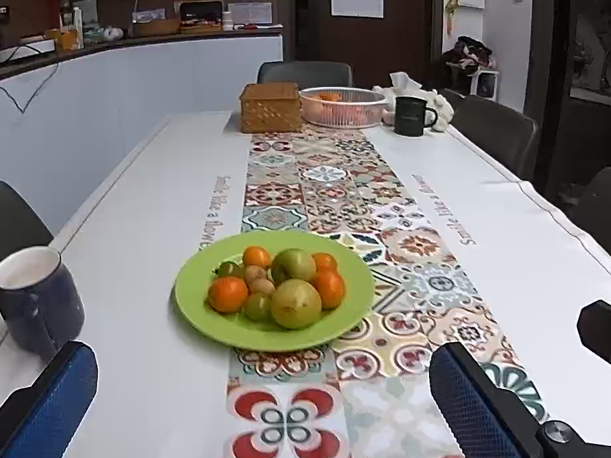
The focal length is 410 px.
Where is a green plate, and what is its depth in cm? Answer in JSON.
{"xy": [236, 331], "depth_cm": 39.1}
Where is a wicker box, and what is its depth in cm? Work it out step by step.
Position in the image: (273, 104)
Opposite edges: (241, 108), (300, 106)
Size in the image = √((300 - 241)² + (108 - 106)²) = 59 px
Actual size ≈ 15.2 cm
Distance = focal length · actual size / size in the image = 410 · 15.2 / 59 = 105.6 cm
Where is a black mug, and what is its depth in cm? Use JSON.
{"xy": [411, 110], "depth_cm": 100.0}
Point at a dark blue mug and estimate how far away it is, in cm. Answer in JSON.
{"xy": [41, 310], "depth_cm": 35.0}
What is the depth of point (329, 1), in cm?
220.9
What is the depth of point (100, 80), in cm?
179.5
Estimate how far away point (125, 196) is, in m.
0.728
